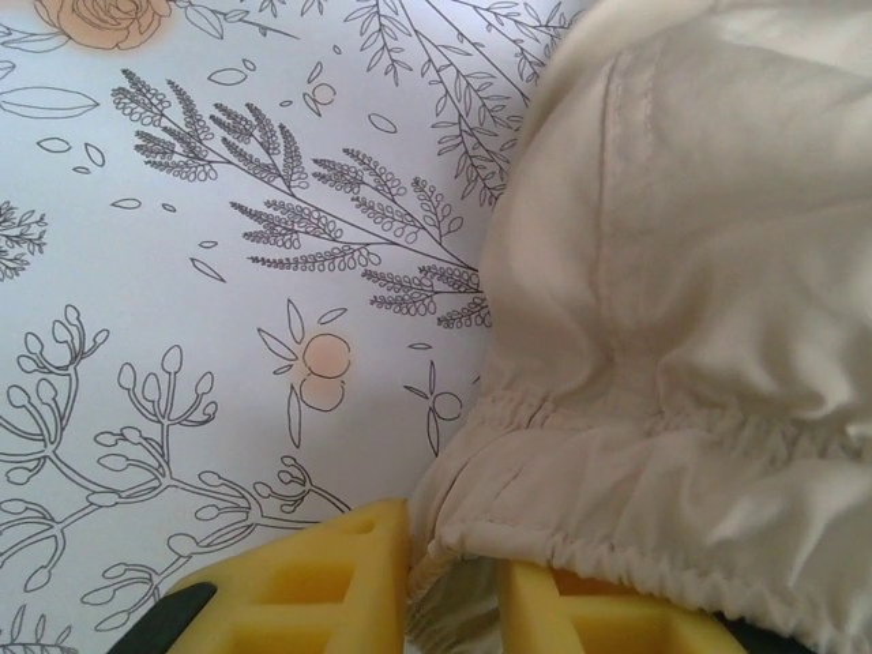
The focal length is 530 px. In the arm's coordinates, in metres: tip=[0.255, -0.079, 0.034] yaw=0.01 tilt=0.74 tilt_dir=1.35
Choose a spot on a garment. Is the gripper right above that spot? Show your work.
Garment: at (664, 442)
Spot straight below the gripper: (450, 522)
Error right in the image ≈ 0.026 m
Error up in the image ≈ 0.012 m
Image right, in the arm's axes = (cos(yaw), sin(yaw)) = (cos(0.01), sin(0.01)) = (1.000, 0.010)
Image up, in the arm's axes = (-sin(yaw), cos(yaw)) = (-0.010, 1.000)
Move = error right × image right + error up × image up = 0.026 × (1.000, 0.010) + 0.012 × (-0.010, 1.000) = (0.026, 0.012) m
Target = tip + move = (0.255, -0.079) + (0.026, 0.012) = (0.281, -0.067) m
Length of the move = √(0.026² + 0.012²) = 0.029 m
Lined up (within 0.02 m)? 0.029 ≥ 0.02, so no
